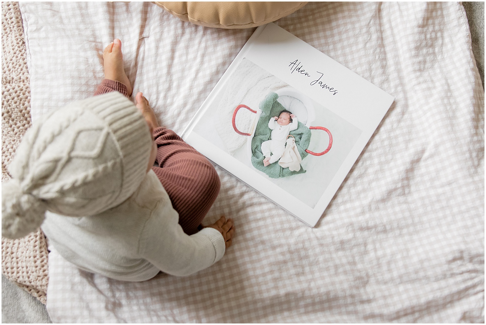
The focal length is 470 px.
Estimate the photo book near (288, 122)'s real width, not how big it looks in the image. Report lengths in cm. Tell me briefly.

Around 31.0 cm across.

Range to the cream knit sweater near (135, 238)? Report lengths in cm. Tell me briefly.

The cream knit sweater near (135, 238) sits about 70.4 cm away.

